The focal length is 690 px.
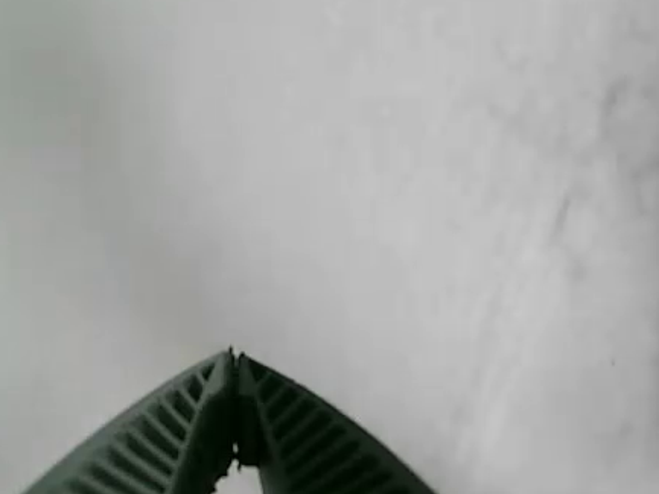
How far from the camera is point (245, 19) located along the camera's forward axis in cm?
28.8

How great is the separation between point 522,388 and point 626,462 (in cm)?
4.5

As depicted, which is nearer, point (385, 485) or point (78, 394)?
point (385, 485)

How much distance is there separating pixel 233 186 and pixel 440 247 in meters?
0.09

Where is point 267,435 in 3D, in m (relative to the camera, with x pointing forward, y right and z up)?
(0.106, -0.010, -0.029)

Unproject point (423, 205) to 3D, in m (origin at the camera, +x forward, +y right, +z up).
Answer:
(0.278, 0.038, 0.016)

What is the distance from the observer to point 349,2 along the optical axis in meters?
0.28

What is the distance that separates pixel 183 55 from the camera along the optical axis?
29.3cm

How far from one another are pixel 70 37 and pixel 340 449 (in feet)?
0.86

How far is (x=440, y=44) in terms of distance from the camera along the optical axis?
10.85 inches

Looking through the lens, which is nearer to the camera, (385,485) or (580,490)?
(385,485)

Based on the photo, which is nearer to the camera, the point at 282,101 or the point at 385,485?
the point at 385,485

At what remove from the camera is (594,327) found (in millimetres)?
269

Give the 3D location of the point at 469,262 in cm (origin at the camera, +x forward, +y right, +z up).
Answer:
(27.6, 5.5, -0.6)

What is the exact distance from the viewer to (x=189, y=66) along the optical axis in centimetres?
29.3

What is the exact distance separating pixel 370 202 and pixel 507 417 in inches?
3.92

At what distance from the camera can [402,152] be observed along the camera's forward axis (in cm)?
27.9

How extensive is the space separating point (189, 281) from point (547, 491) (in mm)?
166

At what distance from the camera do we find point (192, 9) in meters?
0.29

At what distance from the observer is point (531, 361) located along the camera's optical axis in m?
0.27

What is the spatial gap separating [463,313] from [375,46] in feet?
0.37
